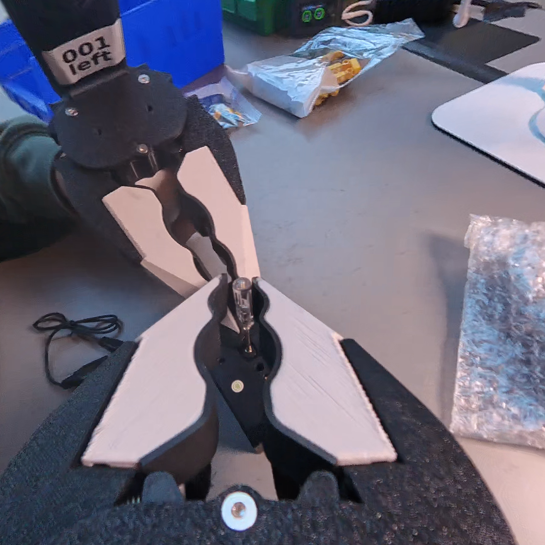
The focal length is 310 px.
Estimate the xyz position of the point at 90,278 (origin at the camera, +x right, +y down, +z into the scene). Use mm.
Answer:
(-170, 8, 273)

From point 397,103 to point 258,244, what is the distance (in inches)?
10.02

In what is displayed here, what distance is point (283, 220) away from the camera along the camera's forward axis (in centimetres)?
29.8

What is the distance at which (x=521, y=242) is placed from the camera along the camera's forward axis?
0.216 meters

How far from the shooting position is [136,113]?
0.178m

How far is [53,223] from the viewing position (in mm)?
310

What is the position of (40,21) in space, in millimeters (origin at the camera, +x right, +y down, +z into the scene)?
(-93, -98, 129)

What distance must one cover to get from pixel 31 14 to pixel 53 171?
0.471 feet

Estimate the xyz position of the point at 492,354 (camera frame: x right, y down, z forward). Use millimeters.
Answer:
(127, 51, 192)

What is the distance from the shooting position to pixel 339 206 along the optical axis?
30.1 cm

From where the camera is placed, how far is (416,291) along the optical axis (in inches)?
9.32

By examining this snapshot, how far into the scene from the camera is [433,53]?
46.4 cm

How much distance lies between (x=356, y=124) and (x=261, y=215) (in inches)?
6.63

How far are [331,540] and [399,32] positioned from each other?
0.522 m

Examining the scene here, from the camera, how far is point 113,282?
0.268 m

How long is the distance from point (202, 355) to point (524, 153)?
352 mm

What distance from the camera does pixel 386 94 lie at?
0.415 metres
